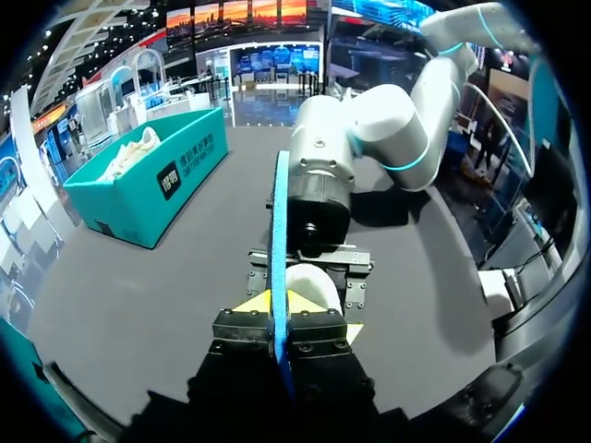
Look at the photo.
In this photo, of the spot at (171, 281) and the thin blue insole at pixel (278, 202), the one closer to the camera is the thin blue insole at pixel (278, 202).
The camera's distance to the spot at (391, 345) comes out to 7.1 in.
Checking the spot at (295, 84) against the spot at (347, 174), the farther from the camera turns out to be the spot at (295, 84).
